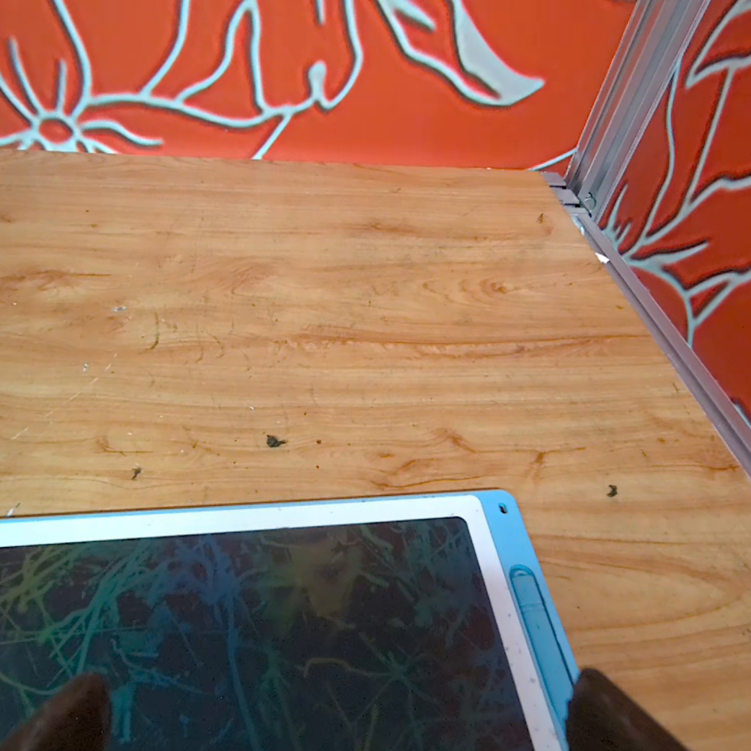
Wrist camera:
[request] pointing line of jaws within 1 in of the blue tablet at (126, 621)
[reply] no
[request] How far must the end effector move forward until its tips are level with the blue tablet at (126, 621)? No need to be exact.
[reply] 2 in
